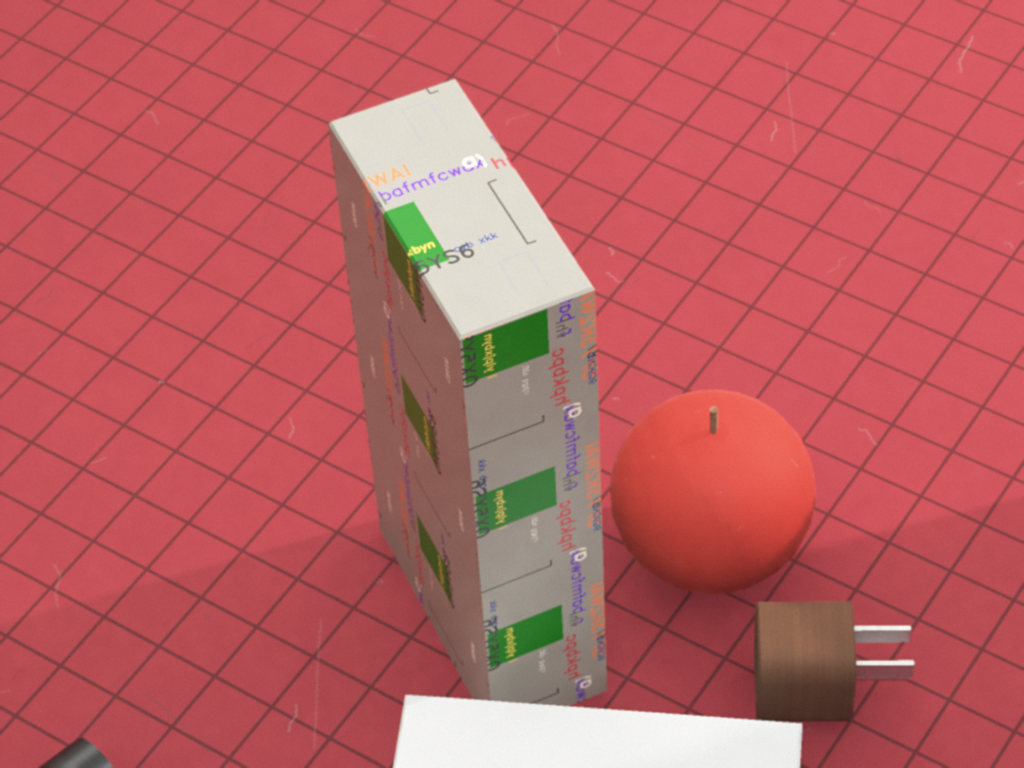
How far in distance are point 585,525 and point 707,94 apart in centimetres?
28.4

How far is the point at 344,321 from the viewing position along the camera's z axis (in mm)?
959

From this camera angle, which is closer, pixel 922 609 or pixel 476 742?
pixel 476 742

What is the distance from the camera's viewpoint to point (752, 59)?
40.79 inches

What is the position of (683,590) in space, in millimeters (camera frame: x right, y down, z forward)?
(54, 65, 878)

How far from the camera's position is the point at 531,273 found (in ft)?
2.360

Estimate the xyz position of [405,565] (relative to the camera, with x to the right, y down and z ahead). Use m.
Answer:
(-0.034, 0.057, 0.879)

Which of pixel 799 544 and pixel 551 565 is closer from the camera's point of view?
pixel 551 565

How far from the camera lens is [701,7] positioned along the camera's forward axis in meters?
1.056

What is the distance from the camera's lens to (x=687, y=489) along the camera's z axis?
836mm

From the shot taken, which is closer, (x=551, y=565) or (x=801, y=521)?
(x=551, y=565)

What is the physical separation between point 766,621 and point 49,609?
230 mm

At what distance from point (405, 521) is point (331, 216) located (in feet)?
0.573

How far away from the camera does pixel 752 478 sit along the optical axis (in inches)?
32.93

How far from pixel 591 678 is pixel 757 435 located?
0.293 feet

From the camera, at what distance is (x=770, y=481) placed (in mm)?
839

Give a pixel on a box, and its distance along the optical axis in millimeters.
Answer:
(476, 396), 725 millimeters

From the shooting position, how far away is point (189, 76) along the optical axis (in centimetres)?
104.3
